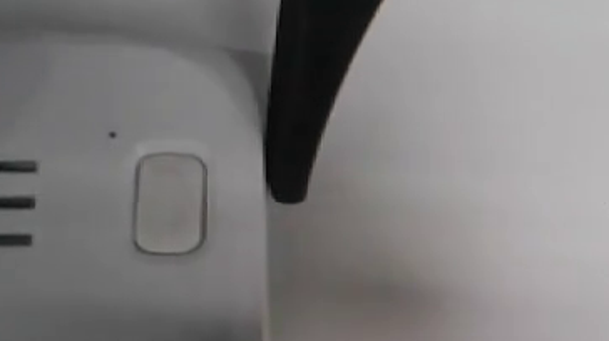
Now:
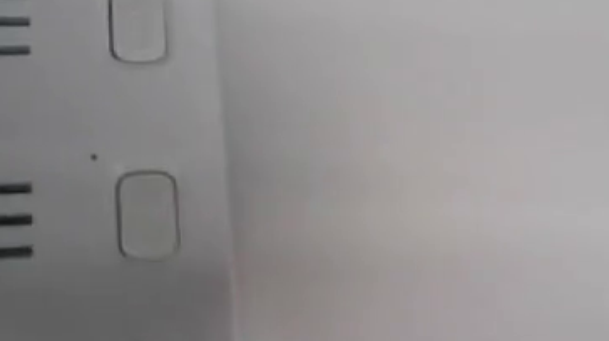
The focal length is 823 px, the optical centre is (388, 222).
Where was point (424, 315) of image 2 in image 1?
out of view
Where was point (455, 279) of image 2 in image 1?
out of view
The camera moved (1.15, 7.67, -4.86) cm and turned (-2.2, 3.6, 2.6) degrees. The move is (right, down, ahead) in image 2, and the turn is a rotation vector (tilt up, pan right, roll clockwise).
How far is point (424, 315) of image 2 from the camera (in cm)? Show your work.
Same point in image 1: out of view, so can't triangulate
Depth by eye ≈ 20.7 cm
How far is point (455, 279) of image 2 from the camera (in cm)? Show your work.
Same point in image 1: out of view, so can't triangulate
Depth by eye ≈ 21.0 cm
